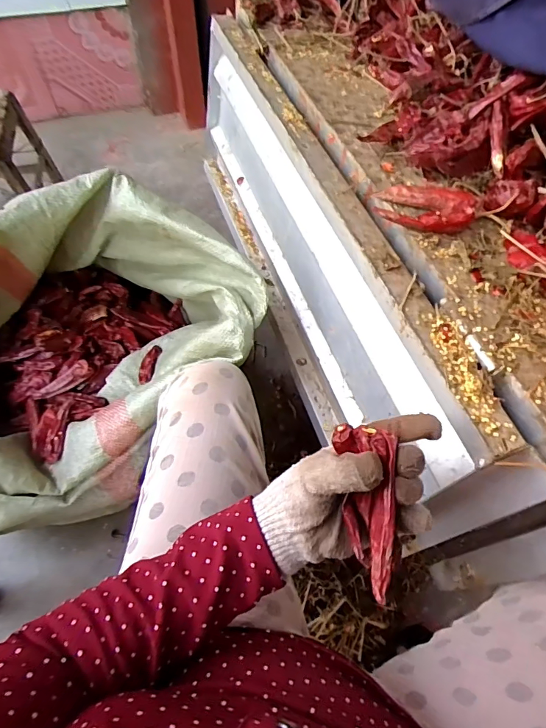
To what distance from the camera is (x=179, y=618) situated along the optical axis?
0.314 metres

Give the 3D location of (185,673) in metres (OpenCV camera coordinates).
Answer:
(-0.068, 0.240, 0.329)

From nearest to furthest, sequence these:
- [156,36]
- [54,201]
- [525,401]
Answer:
[525,401]
[54,201]
[156,36]

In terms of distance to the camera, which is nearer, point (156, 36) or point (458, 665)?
point (458, 665)

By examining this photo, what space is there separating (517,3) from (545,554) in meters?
0.576

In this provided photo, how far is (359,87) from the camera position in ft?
2.067

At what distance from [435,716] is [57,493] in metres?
0.614

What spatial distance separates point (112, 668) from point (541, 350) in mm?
424

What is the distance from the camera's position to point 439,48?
0.610 metres

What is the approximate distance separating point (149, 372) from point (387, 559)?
0.596m

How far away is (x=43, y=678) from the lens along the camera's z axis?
0.276 m

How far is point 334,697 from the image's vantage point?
0.313 meters

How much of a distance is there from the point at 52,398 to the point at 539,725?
86.0cm

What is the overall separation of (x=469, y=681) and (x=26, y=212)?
0.834 m

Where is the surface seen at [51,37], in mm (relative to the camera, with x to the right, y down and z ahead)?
(-797, -1179, 1525)

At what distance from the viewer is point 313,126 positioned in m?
0.602

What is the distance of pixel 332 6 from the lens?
2.418 feet

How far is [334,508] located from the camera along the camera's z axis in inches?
12.72

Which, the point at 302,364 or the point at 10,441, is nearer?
the point at 302,364

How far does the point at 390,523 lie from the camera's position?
29.4 centimetres

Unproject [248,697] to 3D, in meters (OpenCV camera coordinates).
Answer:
(-0.017, 0.232, 0.294)

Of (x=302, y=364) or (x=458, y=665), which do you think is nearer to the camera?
(x=458, y=665)

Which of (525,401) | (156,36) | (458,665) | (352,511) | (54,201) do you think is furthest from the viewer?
(156,36)
